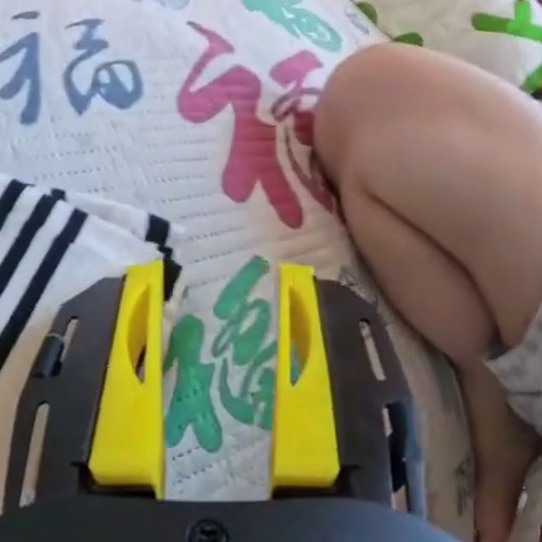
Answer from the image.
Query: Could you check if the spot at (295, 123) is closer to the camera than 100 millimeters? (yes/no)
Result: No
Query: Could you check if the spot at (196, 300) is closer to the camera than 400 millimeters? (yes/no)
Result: Yes
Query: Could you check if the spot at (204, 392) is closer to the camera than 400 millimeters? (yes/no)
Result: Yes
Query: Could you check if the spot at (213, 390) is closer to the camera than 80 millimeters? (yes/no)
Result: No
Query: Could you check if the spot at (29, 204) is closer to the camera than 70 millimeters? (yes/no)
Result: No
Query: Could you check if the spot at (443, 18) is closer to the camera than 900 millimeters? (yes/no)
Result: Yes
